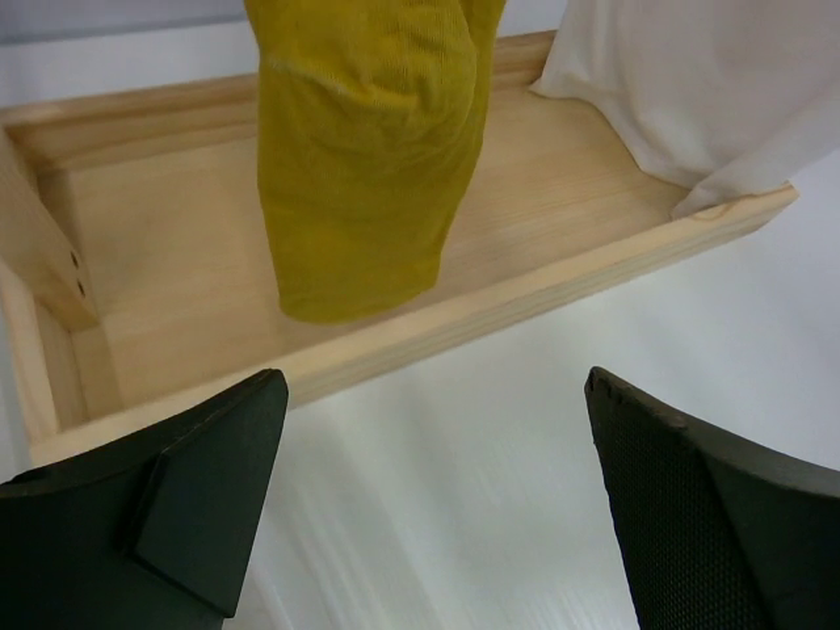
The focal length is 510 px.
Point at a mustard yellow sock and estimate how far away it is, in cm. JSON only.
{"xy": [374, 85], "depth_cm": 15.0}
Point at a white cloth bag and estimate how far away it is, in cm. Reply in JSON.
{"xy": [718, 91], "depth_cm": 41.1}
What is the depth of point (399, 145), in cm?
17.0
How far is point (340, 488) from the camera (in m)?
0.304
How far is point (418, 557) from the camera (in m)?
0.295
